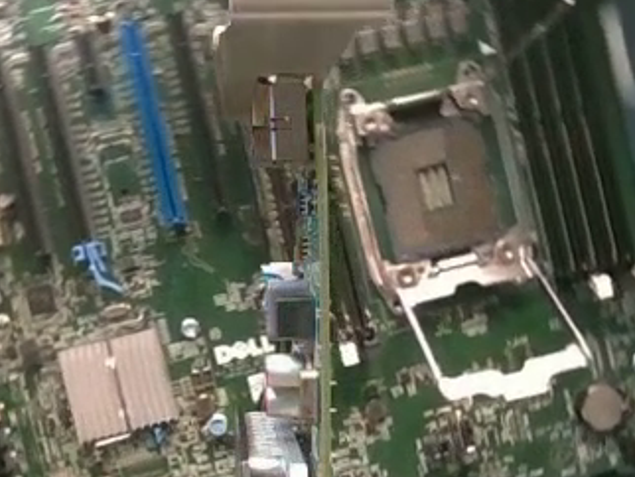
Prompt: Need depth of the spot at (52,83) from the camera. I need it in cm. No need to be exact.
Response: 33 centimetres.

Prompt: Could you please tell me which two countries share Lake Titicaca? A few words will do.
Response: Peru and Bolivia

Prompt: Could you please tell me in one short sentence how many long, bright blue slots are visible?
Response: There is one long, bright blue slot.

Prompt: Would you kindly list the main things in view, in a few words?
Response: Green circuit board, CPU socket, expansion slots, heatsink

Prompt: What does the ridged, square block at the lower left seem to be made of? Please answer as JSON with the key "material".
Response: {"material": "metal"}

